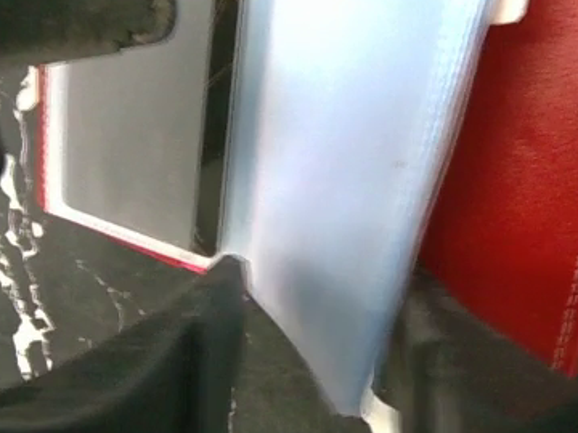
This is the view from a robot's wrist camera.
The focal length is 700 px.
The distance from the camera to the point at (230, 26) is 14.8 centimeters.
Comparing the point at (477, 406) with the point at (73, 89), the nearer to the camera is the point at (477, 406).
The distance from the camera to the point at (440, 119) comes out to 9.9 centimeters.
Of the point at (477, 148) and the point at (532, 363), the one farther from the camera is the point at (477, 148).
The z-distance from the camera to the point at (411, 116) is 10.4 centimeters.
